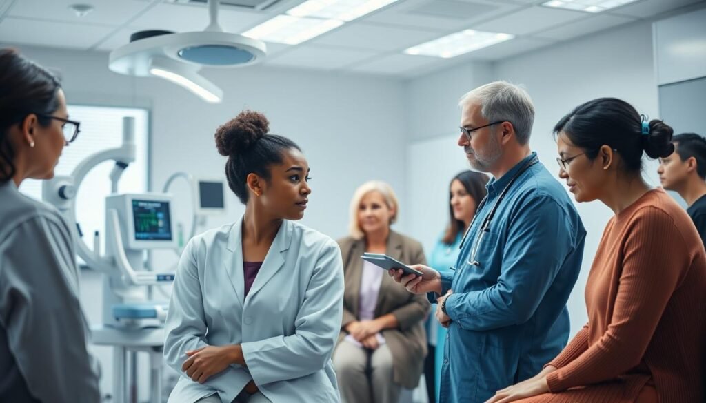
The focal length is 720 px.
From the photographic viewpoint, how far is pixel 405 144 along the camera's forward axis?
6.55 m

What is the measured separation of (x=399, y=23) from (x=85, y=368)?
3.69 m

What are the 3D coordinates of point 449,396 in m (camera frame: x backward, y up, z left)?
(-2.13, -0.57, -0.28)

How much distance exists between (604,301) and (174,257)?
4.31 meters

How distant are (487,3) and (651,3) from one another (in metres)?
0.96

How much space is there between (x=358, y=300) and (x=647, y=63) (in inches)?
96.1

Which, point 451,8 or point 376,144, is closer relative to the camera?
point 451,8

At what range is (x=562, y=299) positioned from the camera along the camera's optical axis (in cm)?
203

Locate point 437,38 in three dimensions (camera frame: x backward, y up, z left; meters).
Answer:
(-5.06, 1.14, -0.59)

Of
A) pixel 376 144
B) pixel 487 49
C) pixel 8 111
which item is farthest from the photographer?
pixel 376 144

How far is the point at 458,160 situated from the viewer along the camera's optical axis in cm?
580

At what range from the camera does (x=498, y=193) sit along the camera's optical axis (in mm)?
2168

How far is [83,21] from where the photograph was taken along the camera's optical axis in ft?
14.6

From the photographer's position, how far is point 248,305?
2090 millimetres

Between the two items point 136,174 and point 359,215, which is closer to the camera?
point 359,215

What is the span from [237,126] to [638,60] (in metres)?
3.38

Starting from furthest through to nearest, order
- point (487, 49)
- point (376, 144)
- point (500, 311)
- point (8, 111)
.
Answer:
point (376, 144), point (487, 49), point (500, 311), point (8, 111)

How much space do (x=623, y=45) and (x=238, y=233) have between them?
3527 millimetres

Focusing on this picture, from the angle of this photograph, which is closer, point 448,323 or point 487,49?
point 448,323

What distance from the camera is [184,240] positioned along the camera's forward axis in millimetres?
4832

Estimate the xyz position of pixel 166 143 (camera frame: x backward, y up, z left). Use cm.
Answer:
(-552, 44, 142)

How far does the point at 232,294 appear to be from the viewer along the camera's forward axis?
6.93 feet

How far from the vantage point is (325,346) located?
2082 mm
